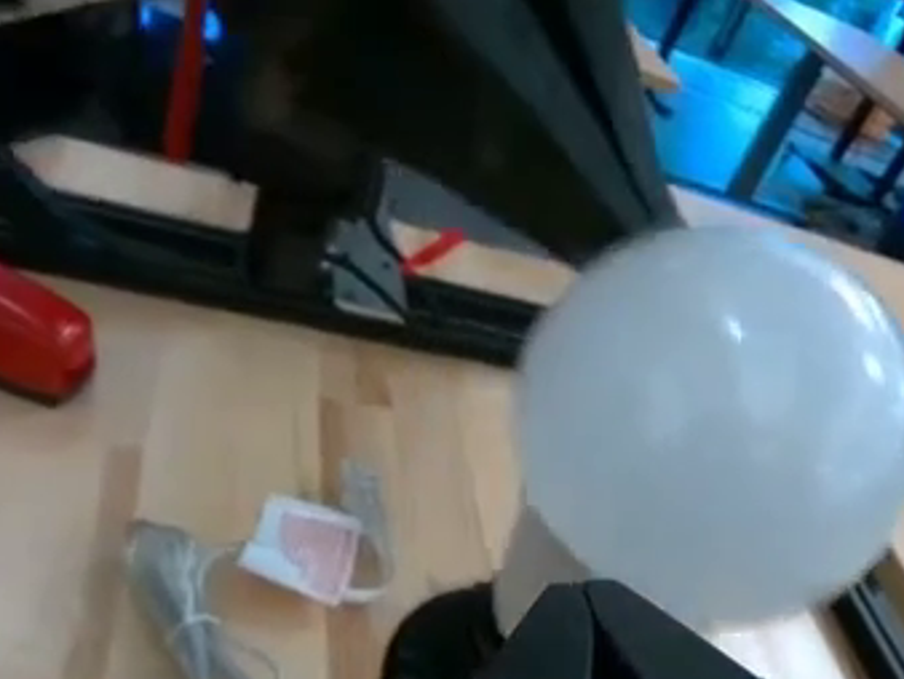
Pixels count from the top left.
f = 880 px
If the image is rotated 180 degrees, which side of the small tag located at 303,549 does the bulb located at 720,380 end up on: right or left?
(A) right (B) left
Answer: B
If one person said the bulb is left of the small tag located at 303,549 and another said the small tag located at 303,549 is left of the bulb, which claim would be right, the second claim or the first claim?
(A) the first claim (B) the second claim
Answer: B
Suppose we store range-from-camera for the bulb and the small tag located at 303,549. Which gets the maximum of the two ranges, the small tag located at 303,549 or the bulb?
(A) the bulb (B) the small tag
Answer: B
